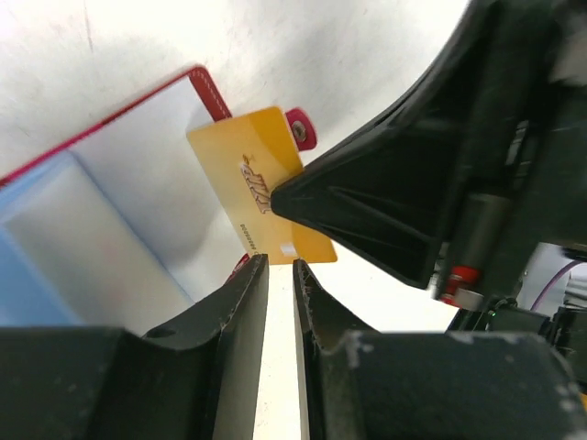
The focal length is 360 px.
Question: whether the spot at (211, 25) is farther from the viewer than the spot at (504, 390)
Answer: Yes

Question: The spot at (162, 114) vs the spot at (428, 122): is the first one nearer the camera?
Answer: No

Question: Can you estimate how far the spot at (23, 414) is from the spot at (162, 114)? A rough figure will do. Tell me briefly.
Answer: A string stretched from the spot at (162, 114) to the spot at (23, 414) would measure 16 cm.

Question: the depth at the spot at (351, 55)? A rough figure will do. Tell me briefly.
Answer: From the viewpoint of this photo, the spot at (351, 55) is 24 cm away.

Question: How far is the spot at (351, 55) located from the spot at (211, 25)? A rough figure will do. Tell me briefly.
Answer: Measured in 3D, the distance from the spot at (351, 55) to the spot at (211, 25) is 10 cm.

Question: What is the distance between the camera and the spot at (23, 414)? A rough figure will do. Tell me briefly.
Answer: Seen from the camera, the spot at (23, 414) lies at a depth of 3 cm.

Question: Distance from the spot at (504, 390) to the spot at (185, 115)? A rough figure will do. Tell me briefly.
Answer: The estimated distance from the spot at (504, 390) to the spot at (185, 115) is 18 cm.

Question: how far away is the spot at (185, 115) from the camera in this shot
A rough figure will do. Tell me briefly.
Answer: The distance between the lens and the spot at (185, 115) is 18 cm.

